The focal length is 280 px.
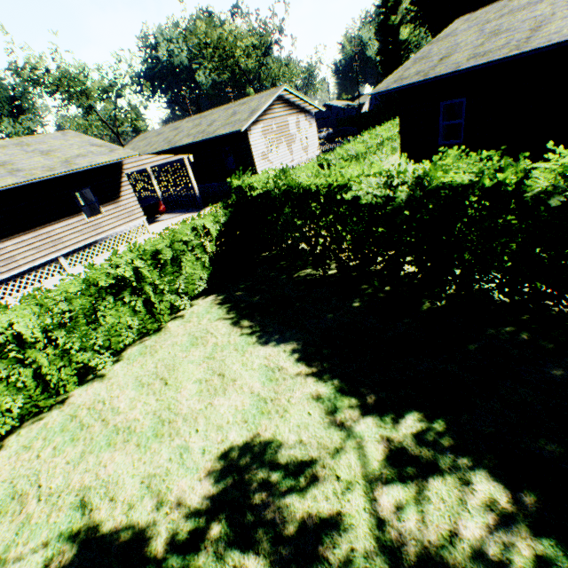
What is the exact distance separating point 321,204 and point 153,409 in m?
5.94

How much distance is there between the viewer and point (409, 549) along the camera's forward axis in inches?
121

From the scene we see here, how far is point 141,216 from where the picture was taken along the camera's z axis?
17.5 m

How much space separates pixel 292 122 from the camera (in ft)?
80.4

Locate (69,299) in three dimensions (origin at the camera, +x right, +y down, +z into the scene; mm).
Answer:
(-4531, 328, 6004)

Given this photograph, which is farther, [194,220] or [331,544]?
[194,220]

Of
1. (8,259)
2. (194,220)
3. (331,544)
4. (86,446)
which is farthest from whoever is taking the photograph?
(8,259)

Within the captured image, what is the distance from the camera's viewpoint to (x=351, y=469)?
3.89 metres

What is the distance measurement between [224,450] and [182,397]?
1634 mm

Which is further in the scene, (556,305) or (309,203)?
(309,203)

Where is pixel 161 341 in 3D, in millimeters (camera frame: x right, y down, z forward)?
(-3268, 1522, 7551)

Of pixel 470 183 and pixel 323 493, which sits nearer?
pixel 323 493

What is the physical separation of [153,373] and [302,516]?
4441 mm

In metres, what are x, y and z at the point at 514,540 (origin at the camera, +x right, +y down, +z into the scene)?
(2.41, 2.68, 2.97)

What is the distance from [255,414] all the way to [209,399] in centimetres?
105

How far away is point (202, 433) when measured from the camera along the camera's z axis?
4871 millimetres

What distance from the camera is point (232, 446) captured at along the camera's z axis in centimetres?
455

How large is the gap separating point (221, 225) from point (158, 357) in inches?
174

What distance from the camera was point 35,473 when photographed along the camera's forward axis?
4914mm

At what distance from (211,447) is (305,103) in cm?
2866

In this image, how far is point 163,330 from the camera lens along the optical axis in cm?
798

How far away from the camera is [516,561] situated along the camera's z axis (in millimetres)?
2842

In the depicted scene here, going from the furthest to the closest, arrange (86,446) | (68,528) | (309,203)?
(309,203)
(86,446)
(68,528)
